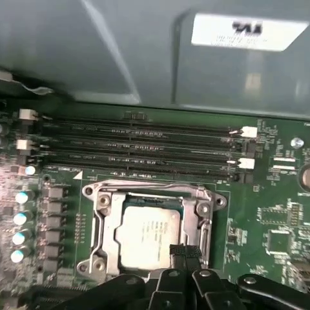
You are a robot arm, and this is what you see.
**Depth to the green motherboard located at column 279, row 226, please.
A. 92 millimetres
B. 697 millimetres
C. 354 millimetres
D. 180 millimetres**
D.

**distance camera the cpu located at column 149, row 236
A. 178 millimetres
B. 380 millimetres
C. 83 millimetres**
A.

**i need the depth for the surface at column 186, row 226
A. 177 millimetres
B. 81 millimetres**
A.

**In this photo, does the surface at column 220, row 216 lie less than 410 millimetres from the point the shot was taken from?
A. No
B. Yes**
B.

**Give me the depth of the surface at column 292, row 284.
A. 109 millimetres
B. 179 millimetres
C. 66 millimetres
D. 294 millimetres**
B.

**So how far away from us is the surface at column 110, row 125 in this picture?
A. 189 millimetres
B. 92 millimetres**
A.

